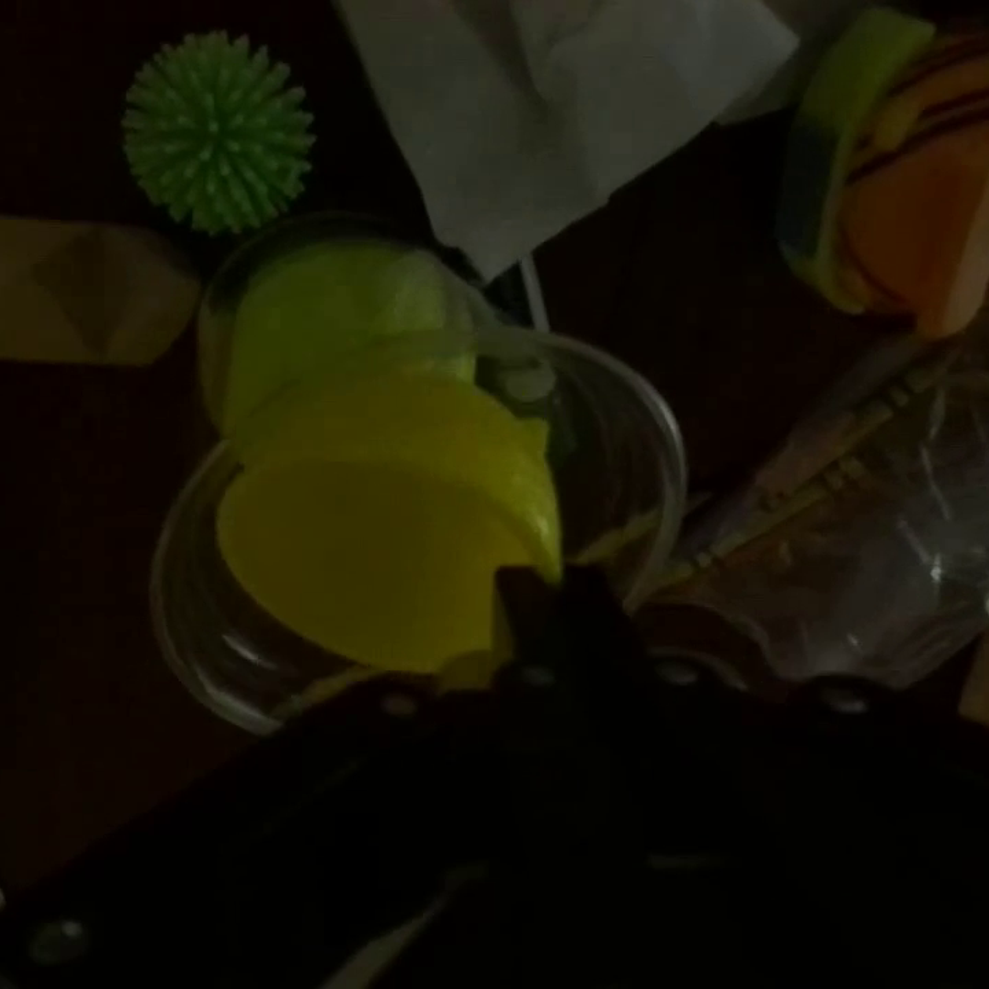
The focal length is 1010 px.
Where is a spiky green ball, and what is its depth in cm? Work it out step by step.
Pixel: (217, 135)
Endpoints: (136, 184), (299, 86)
Size in the image = sqrt((299 - 136)^2 + (184 - 86)^2) = 190 px
Physical size: about 4.0 cm
Depth = focal length * physical size / size in the image = 1010 * 4.0 / 190 = 21.3 cm
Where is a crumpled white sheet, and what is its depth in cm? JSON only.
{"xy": [559, 118], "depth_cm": 21.5}
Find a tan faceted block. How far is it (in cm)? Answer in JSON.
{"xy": [13, 286], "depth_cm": 21.8}
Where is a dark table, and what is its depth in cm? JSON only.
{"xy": [67, 589], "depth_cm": 29.5}
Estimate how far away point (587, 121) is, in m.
0.214
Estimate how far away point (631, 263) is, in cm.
27.3
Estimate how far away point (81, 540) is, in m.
0.285
